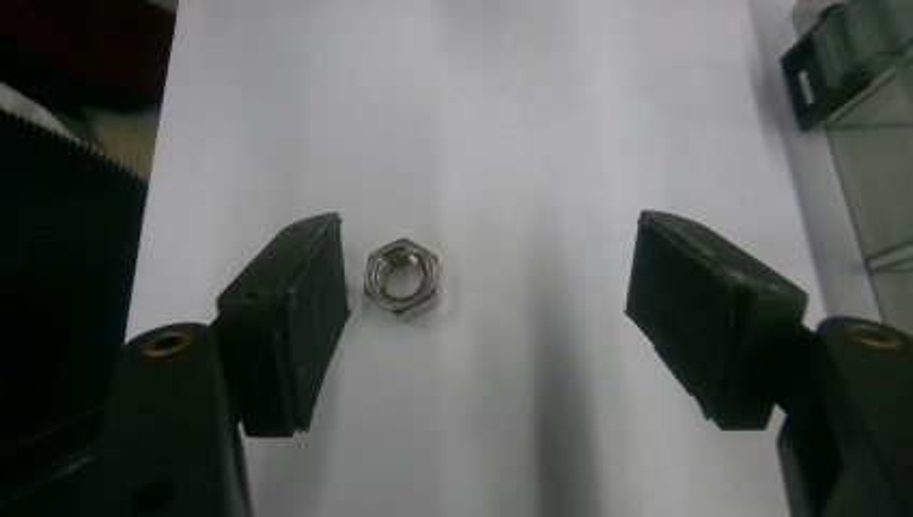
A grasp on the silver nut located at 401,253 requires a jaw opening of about 0.8 inches.
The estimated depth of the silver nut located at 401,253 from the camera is 5.4 inches.
